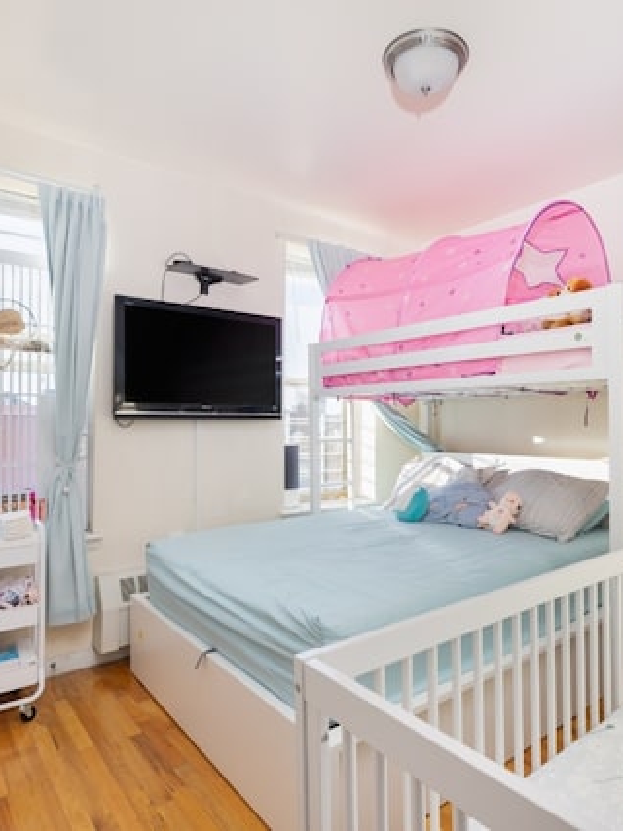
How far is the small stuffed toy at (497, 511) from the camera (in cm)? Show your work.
Edges: (515, 493), (489, 531)
True size ≈ 21.8 cm
Size in the image = √((515 − 489)² + (531 − 493)²) = 46 px
Focal length ≈ 540 px
Distance from the camera = focal length × true size ÷ size in the image = 540 × 21.8 ÷ 46 = 255.9 cm
